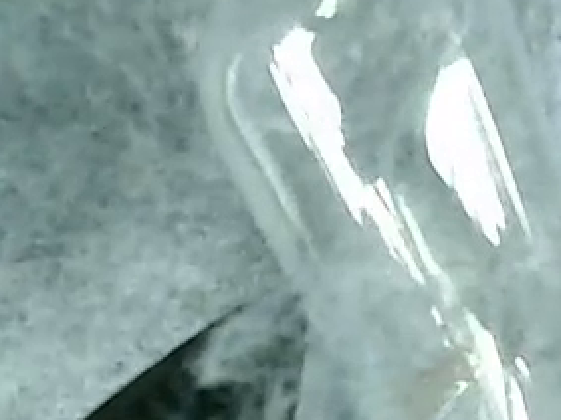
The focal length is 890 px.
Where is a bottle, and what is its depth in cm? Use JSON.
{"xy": [371, 109], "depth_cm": 13.1}
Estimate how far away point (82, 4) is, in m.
0.12
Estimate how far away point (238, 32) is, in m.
0.12
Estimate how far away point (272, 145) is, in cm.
12.8
